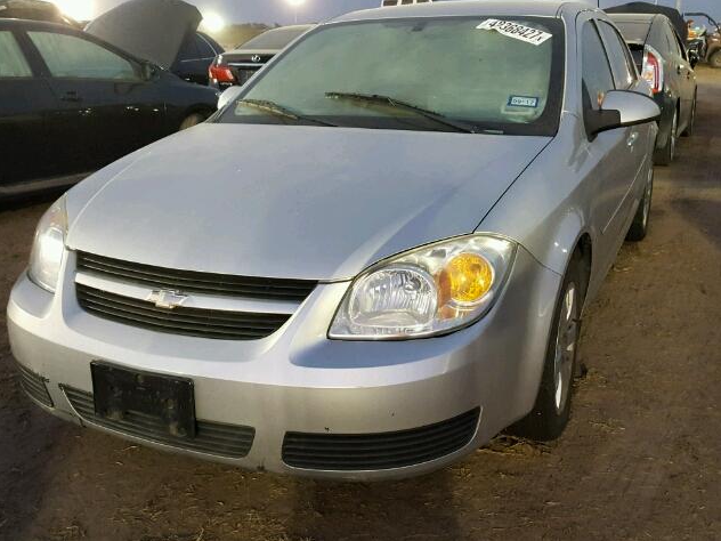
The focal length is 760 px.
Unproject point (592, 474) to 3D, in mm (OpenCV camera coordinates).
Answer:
(768, 674, 2518)

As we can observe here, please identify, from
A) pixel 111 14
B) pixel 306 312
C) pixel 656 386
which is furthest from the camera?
pixel 111 14

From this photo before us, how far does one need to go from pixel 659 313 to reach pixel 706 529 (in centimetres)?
187

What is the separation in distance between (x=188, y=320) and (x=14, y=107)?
4098 millimetres

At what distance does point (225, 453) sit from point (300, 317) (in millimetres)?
443

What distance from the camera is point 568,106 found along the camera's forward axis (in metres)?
2.93

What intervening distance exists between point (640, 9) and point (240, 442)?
2003cm

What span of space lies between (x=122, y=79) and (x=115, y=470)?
4541 mm

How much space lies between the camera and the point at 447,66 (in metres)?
3.18

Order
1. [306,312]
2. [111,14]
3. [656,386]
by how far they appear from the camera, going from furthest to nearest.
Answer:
[111,14]
[656,386]
[306,312]

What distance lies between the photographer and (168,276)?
84.3 inches

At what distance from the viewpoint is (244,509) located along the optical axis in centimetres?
235

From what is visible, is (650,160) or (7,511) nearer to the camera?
(7,511)

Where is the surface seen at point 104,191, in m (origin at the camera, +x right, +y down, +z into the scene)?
(-0.86, -0.27, 2.55)

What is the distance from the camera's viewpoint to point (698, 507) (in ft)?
7.65

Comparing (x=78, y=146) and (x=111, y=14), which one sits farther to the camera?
(x=111, y=14)

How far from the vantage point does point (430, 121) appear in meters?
2.94

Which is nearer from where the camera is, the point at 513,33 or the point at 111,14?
the point at 513,33

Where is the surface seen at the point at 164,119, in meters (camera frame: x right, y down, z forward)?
(-1.69, -1.30, 6.57)

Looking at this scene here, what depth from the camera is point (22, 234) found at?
17.3ft

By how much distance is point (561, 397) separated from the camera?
2697mm

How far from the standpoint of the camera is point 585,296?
302 centimetres

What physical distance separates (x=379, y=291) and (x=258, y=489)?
86cm
